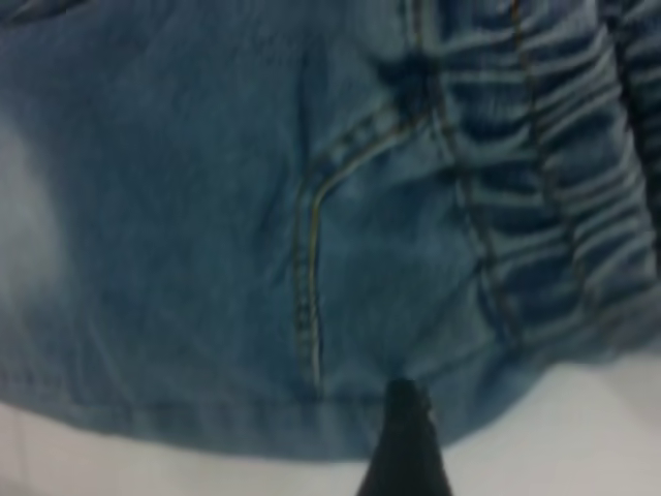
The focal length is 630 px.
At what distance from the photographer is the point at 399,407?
0.111 metres

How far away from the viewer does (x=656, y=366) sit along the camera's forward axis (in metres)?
0.196
